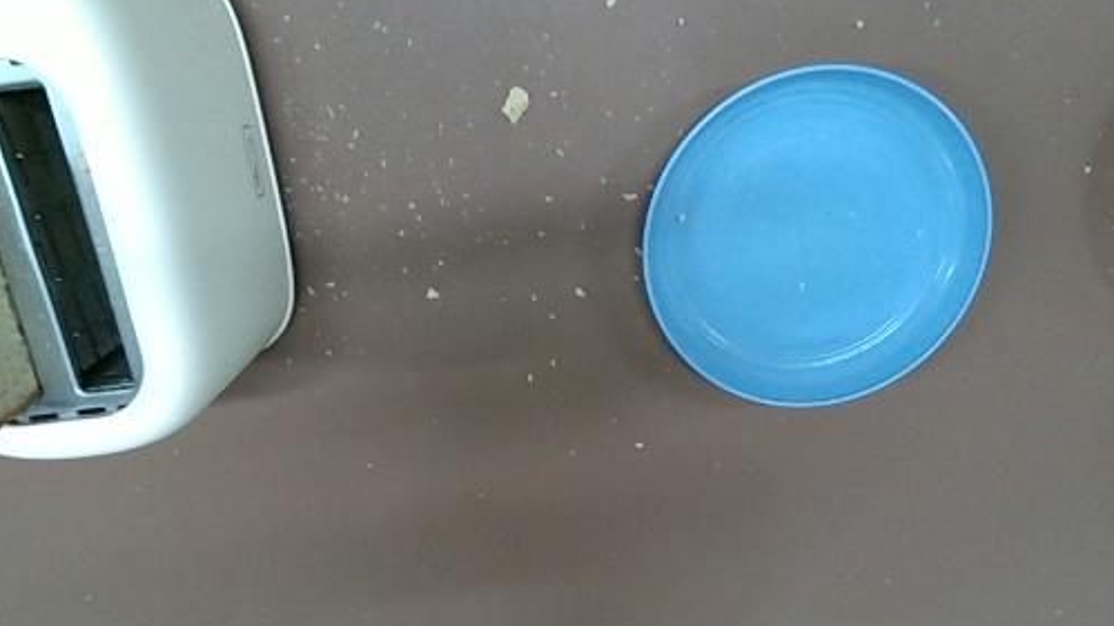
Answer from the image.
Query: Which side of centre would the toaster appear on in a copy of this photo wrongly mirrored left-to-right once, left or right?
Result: right
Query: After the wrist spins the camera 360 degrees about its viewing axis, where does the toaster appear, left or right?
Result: left
